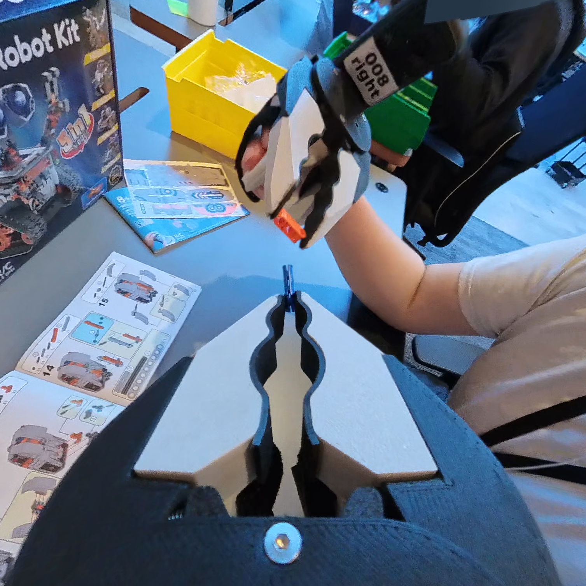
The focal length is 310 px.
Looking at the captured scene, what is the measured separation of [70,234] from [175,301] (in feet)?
0.537

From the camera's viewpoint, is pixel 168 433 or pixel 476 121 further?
pixel 476 121

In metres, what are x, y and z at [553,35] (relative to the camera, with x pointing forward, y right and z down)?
(0.894, 0.677, -0.659)

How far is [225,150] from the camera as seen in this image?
620 mm

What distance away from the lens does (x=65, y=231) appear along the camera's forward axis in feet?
1.401

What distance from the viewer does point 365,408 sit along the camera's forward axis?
75 mm

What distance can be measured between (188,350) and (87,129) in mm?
284

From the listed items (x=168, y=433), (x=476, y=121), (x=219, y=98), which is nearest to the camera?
(x=168, y=433)

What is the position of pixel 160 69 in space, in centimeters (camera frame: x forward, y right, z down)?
(71.9, -28.1, -46.4)

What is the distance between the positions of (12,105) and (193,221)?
239 millimetres

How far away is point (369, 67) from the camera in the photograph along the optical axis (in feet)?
0.841

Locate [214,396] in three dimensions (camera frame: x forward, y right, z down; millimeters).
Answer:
(79, -21, 28)

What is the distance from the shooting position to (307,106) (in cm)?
22.2

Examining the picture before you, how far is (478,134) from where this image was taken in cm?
105.2

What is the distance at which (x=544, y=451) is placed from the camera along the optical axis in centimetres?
29.3

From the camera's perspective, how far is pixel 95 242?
0.432m

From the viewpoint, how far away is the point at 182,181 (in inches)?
21.61

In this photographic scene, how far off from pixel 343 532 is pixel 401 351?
1.509 feet

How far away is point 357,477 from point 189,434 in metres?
0.038

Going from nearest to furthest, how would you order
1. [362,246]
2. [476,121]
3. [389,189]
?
[362,246] → [389,189] → [476,121]

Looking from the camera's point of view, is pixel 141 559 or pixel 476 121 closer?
pixel 141 559

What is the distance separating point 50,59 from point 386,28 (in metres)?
0.295

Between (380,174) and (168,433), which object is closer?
(168,433)
